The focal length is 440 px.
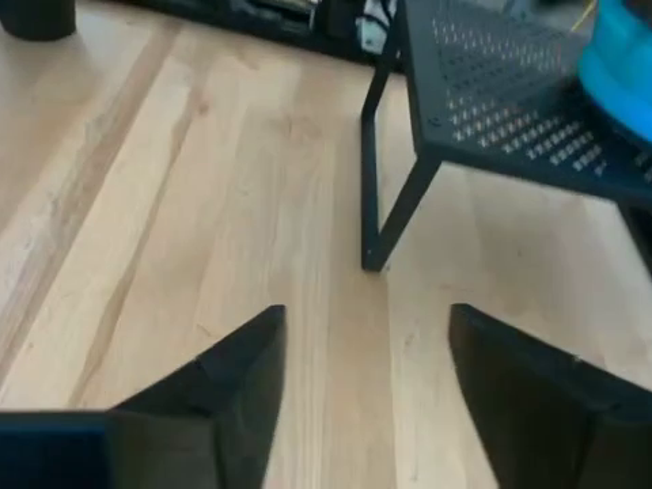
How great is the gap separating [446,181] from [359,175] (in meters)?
0.095

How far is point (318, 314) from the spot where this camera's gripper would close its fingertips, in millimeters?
215

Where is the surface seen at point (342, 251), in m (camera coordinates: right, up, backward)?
(0.014, -0.006, -0.362)

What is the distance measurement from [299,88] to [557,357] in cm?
45.8

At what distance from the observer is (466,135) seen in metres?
0.261

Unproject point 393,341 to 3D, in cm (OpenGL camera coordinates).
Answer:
(4.9, -7.2, -32.3)

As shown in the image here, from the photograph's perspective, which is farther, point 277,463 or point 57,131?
point 57,131

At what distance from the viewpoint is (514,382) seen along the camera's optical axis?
0.248 ft

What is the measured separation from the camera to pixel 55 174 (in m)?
0.338

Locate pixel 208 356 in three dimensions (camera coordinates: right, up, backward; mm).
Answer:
(-20, -19, -75)

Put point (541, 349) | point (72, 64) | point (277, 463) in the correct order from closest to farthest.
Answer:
point (541, 349) → point (277, 463) → point (72, 64)

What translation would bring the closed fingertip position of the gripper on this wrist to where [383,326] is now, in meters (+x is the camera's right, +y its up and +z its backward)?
(0.033, -0.042, -0.219)

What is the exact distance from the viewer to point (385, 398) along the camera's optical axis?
0.968 ft

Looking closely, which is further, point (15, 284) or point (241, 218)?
point (241, 218)

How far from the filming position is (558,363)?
0.072 metres

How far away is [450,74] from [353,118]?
184 mm

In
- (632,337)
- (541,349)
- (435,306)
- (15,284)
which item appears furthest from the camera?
(632,337)

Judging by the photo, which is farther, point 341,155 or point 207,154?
point 341,155

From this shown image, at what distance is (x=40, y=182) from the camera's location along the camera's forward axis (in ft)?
1.083

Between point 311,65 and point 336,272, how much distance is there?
291 millimetres

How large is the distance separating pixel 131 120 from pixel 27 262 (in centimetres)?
16.3

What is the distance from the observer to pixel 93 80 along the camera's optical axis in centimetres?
41.3

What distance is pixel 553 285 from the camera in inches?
15.63

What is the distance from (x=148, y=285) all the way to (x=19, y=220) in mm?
105

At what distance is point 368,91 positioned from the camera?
1.530 feet

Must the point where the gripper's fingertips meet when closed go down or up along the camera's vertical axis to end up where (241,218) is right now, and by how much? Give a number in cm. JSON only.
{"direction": "up", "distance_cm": 4.1}

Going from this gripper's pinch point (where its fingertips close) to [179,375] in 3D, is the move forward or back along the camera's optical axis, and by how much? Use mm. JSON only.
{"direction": "back", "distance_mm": 41}
